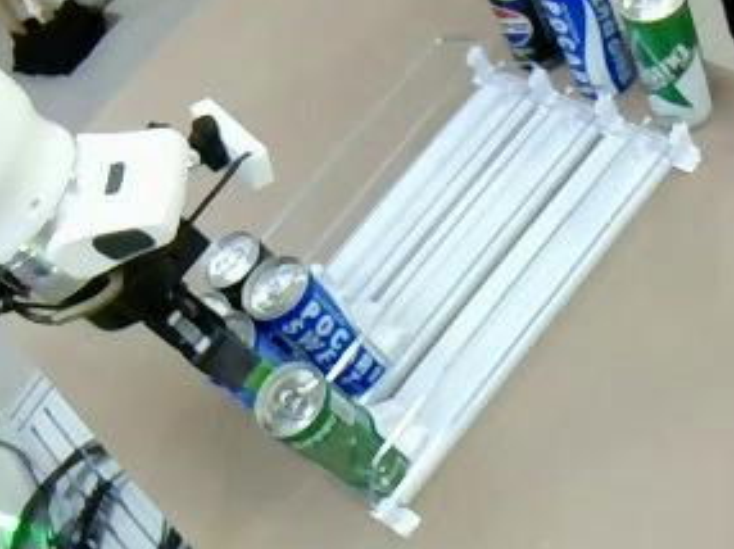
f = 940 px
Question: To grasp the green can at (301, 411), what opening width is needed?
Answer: 4.5 centimetres

